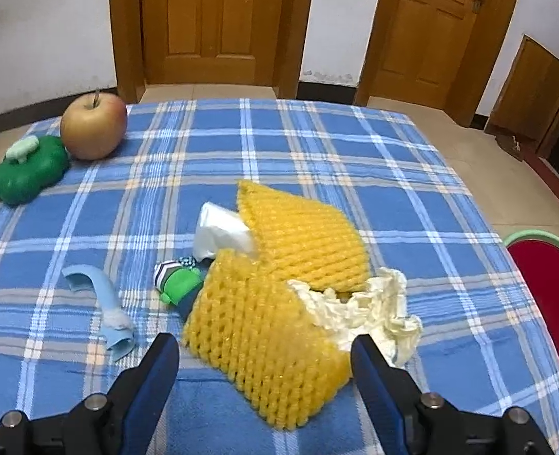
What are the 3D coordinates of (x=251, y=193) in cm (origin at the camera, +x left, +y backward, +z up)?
(1.7, -19.3, 2.1)

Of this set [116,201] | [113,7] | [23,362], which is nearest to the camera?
[23,362]

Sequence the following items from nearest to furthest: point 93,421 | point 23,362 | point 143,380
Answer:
point 93,421 < point 143,380 < point 23,362

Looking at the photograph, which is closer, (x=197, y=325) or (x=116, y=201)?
(x=197, y=325)

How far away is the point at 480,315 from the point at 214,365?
19.3 centimetres

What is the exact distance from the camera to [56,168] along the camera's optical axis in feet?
0.79

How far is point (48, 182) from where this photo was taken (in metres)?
0.24

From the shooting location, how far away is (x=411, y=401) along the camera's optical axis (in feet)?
0.23

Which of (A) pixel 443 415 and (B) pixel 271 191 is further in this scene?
(B) pixel 271 191

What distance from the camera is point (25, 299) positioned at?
16.0 cm

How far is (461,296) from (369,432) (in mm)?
128

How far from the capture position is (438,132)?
176.0cm

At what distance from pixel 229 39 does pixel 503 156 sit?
1.94 meters

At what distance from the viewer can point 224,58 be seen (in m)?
1.66

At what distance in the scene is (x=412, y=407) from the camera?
0.225 feet

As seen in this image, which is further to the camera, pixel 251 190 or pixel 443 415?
pixel 251 190

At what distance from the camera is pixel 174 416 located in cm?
13.2

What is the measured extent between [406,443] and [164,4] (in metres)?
1.97

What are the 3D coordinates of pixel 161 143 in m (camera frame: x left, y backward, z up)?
(0.118, -0.297, 0.087)

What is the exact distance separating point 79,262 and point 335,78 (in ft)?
5.77

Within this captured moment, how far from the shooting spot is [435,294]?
8.14 inches

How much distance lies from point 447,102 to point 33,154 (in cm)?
253.2

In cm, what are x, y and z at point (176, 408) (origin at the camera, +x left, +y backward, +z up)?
(5.2, -13.5, -9.1)
